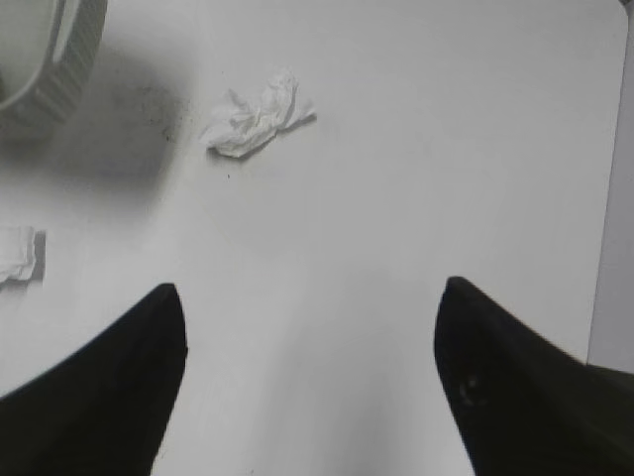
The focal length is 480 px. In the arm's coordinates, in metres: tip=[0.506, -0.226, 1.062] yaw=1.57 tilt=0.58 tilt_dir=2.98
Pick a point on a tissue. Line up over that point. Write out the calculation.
Tissue: pixel (241, 126)
Spot straight below the gripper: (270, 301)
Offset right in the image ≈ -0.025 m
Offset up in the image ≈ 0.136 m
Image right, in the arm's axes = (cos(yaw), sin(yaw)) = (cos(1.57), sin(1.57)) = (0.001, 1.000)
Image up, in the arm's axes = (-sin(yaw), cos(yaw)) = (-1.000, 0.001)
Move = offset right * image right + offset up * image up = -0.025 * (0.001, 1.000) + 0.136 * (-1.000, 0.001) = (-0.136, -0.025) m
New position = tip + move = (0.506, -0.226) + (-0.136, -0.025) = (0.370, -0.251) m
Distance to move = sqrt((-0.136)^2 + (-0.025)^2) = 0.138 m
Lined up before the move (within 0.02 m)? 0.138 >= 0.02, so no
